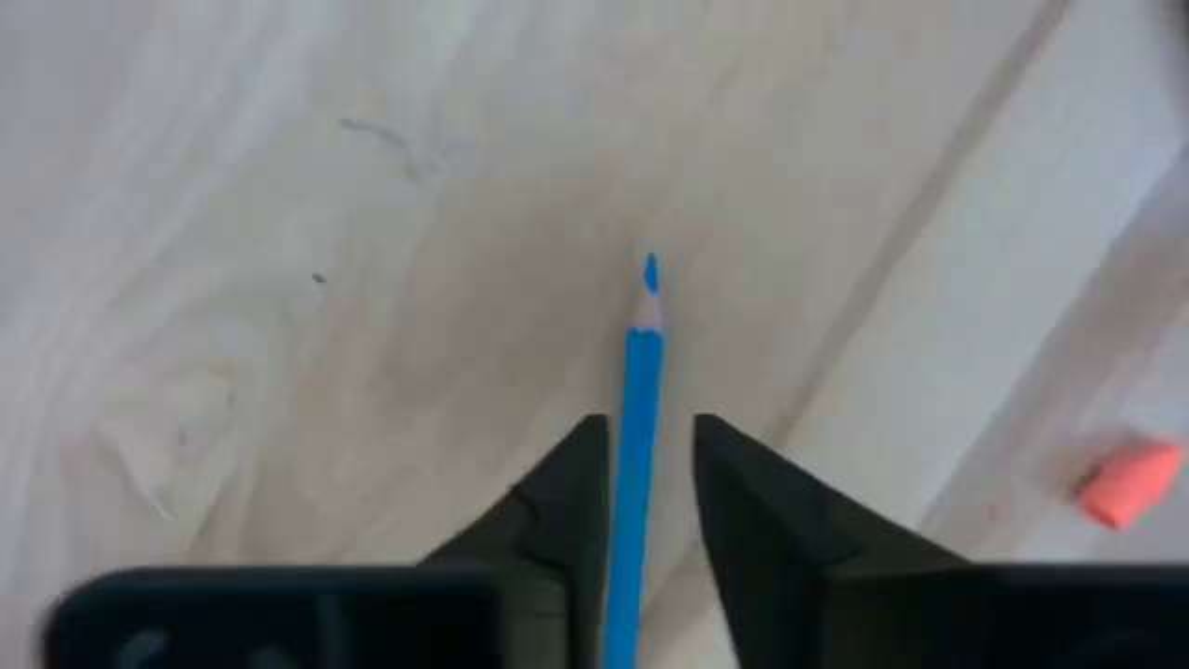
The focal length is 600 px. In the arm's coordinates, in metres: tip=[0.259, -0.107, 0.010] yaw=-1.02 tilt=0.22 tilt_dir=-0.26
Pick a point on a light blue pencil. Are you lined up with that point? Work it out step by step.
Light blue pencil: at (640, 428)
Spot straight below the gripper: (636, 418)
Offset right in the image ~ 0.001 m
Offset up in the image ~ -0.003 m
Image right, in the arm's axes = (cos(yaw), sin(yaw)) = (cos(-1.02), sin(-1.02)) = (0.523, -0.852)
Image up, in the arm's axes = (-sin(yaw), cos(yaw)) = (0.852, 0.523)
Move = offset right * image right + offset up * image up = 0.001 * (0.523, -0.852) + (-0.003) * (0.852, 0.523) = (-0.002, -0.002) m
Target = tip + move = (0.259, -0.107) + (-0.002, -0.002) = (0.257, -0.109) m
Length of the move = sqrt((-0.002)**2 + (-0.002)**2) = 0.003 m
Lined up (within 0.02 m)? 0.003 < 0.02, so yes
